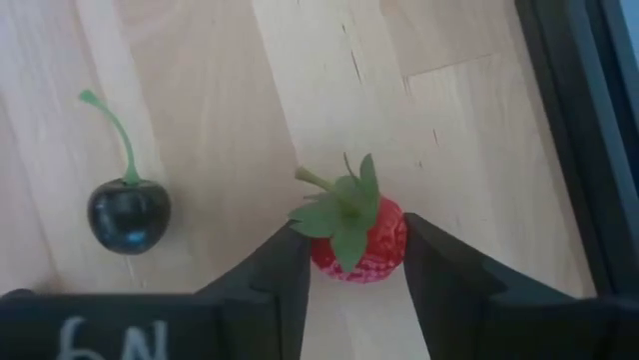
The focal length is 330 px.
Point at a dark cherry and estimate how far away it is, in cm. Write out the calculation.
Pixel: (130, 209)
Endpoints: (129, 185), (129, 254)
Size in the image = 254 - 185 = 69 px
True size ≈ 2.2 cm
Depth = focal length * true size / size in the image = 330 * 2.2 / 69 = 10.5 cm
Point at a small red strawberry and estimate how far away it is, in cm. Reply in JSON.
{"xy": [351, 219], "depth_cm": 9.9}
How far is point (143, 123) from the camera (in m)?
0.116
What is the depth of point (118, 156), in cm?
11.6
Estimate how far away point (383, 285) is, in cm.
12.3
